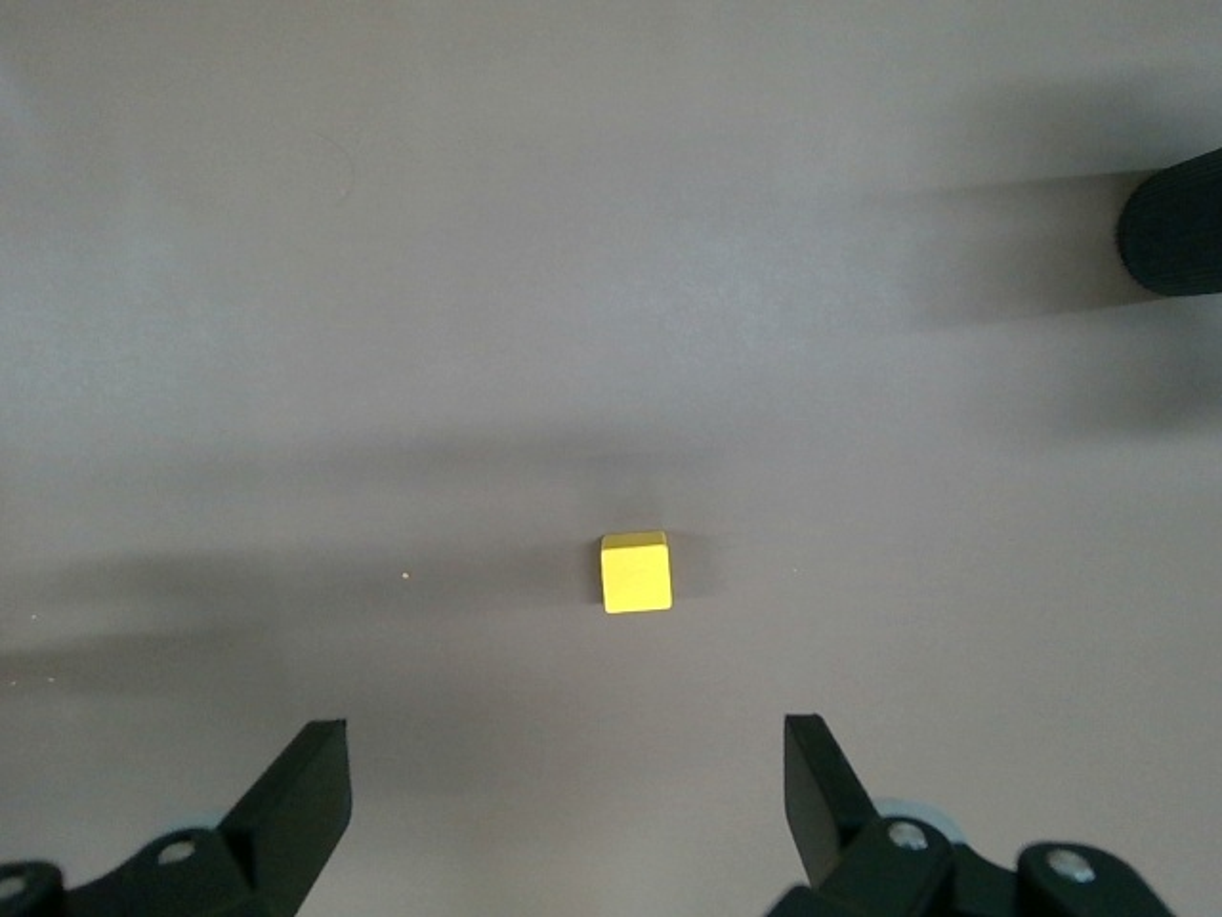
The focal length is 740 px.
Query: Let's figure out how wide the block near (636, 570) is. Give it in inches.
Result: It's about 2.1 in across.
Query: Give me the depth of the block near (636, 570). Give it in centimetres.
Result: 54.7 cm, roughly.
